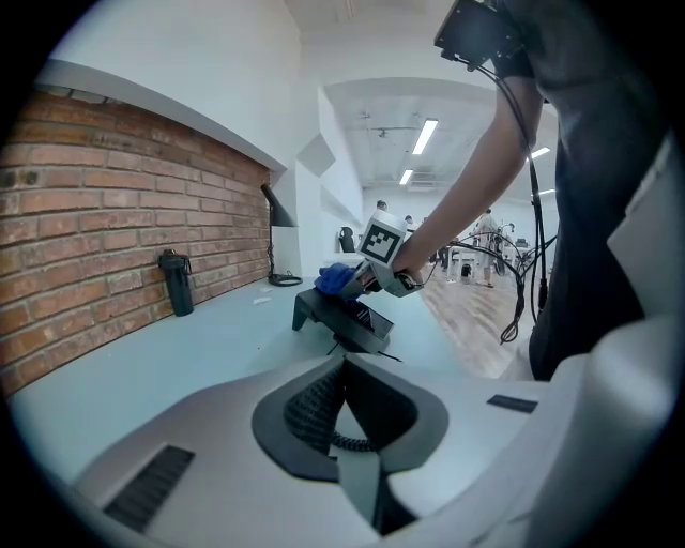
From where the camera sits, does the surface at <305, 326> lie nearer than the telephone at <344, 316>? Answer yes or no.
no

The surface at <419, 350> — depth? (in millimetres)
Somewhere near 292 millimetres.

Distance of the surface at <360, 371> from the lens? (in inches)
Its depth is about 3.4 inches.

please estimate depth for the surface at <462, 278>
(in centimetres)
Its depth is about 416.5 centimetres.

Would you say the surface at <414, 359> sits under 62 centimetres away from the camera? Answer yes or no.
yes

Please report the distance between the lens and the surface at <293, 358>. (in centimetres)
27.5 centimetres or so.

